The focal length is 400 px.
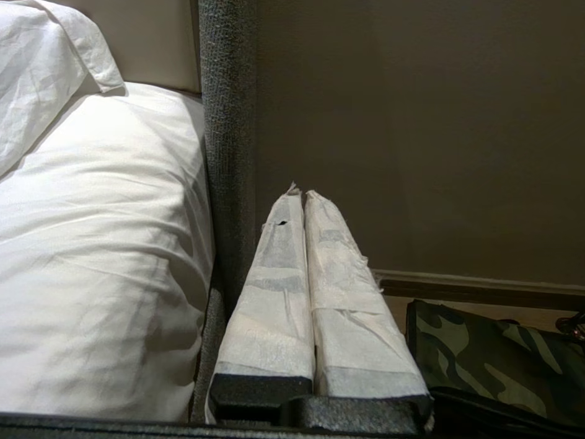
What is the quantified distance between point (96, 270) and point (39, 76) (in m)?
0.252

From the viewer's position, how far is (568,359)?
729 mm

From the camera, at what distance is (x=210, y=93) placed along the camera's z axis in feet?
1.429

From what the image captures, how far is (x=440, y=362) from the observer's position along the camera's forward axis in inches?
27.16

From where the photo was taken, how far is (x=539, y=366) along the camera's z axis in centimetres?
71.0

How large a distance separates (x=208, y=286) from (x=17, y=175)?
27.7cm

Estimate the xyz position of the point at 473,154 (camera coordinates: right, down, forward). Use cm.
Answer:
(34.1, -12.4, 78.4)

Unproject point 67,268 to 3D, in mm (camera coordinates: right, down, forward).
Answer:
(-167, 36, 284)

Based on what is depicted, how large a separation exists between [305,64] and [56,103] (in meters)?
0.412

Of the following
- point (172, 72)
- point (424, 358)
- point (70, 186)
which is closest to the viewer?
point (70, 186)

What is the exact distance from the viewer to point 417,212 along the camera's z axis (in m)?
0.877

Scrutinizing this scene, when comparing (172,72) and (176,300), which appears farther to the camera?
(172,72)

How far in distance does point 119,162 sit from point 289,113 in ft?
1.368

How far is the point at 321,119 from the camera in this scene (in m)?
0.752

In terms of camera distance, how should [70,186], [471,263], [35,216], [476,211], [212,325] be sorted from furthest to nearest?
[471,263] → [476,211] → [212,325] → [70,186] → [35,216]

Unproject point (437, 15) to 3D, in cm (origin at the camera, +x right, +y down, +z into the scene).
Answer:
(22.2, -31.4, 63.4)

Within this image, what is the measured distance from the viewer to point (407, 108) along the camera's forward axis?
28.82 inches

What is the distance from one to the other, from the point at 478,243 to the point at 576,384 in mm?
324

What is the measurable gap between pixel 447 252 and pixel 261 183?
45.8 cm

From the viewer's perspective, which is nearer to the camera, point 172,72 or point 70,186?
point 70,186

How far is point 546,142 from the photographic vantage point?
76.4 centimetres

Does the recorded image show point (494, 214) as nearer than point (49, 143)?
No

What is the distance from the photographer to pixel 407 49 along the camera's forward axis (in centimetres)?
66.9
